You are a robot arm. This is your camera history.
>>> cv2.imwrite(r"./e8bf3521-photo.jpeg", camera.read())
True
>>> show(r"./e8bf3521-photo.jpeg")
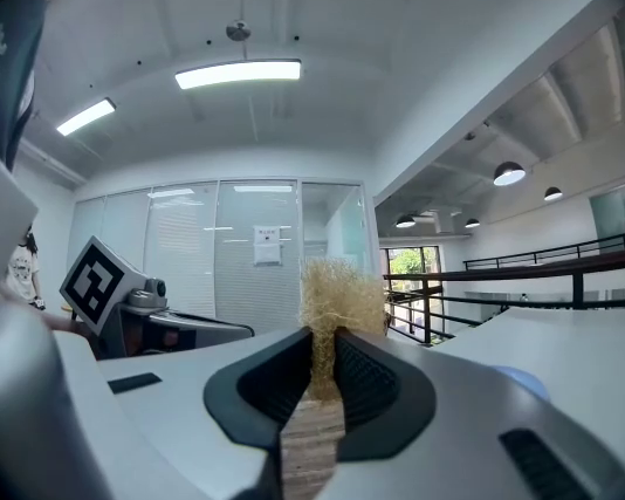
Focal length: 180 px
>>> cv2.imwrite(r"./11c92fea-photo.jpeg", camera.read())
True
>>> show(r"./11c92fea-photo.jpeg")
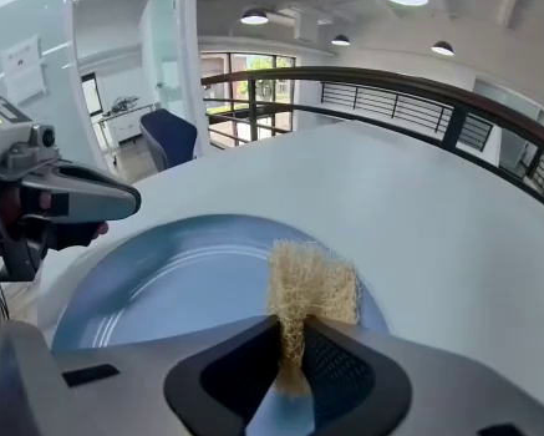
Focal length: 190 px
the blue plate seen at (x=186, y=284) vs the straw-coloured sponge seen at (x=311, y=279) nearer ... The straw-coloured sponge.
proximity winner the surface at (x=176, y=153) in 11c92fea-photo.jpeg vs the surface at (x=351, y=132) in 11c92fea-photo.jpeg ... The surface at (x=351, y=132) in 11c92fea-photo.jpeg.
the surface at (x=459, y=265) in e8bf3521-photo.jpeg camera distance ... 603 cm.
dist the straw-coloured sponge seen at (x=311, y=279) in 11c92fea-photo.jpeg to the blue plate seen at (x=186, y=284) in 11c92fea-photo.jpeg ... 12 cm.
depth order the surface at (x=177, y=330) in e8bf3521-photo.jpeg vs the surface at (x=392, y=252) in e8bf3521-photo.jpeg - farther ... The surface at (x=392, y=252) in e8bf3521-photo.jpeg.
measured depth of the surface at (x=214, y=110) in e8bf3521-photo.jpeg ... 227 cm.
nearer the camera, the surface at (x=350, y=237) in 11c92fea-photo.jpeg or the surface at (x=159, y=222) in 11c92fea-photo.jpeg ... The surface at (x=350, y=237) in 11c92fea-photo.jpeg.
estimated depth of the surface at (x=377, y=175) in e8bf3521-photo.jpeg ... 245 cm.
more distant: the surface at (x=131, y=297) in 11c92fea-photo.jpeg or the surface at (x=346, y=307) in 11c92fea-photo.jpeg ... The surface at (x=131, y=297) in 11c92fea-photo.jpeg.
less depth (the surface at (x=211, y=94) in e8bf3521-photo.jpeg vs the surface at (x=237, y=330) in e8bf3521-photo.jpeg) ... The surface at (x=237, y=330) in e8bf3521-photo.jpeg.
